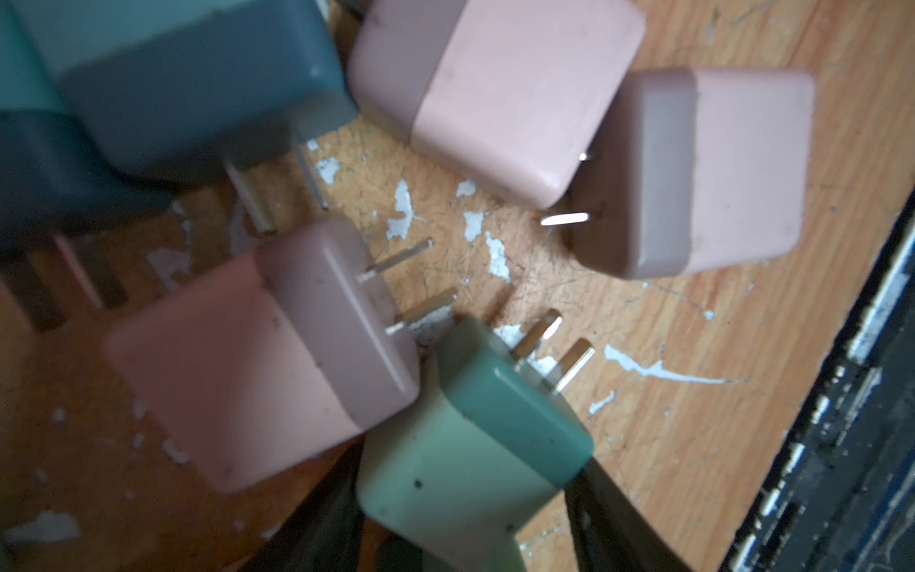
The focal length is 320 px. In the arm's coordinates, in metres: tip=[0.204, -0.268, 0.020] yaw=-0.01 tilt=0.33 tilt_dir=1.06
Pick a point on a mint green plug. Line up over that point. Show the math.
Mint green plug: pixel (445, 475)
Where the gripper would land: (460, 447)
Gap right in the image ~ -0.008 m
Gap up in the image ~ 0.013 m (measured in the arm's xy plane; from this camera angle, the point appears below the landing spot)
Image right, in the arm's axes = (cos(yaw), sin(yaw)) = (cos(-0.01), sin(-0.01)) = (1.000, -0.010)
Image up, in the arm's axes = (-sin(yaw), cos(yaw)) = (0.010, 1.000)
Move = gap right * image right + gap up * image up = -0.008 * (1.000, -0.010) + 0.013 * (0.010, 1.000) = (-0.008, 0.013) m
Target = tip + move = (0.204, -0.268) + (-0.008, 0.013) = (0.196, -0.255) m
Distance to move = sqrt((-0.008)**2 + 0.013**2) = 0.015 m
Lined up to begin with (within 0.02 m)? 0.015 < 0.02, so yes
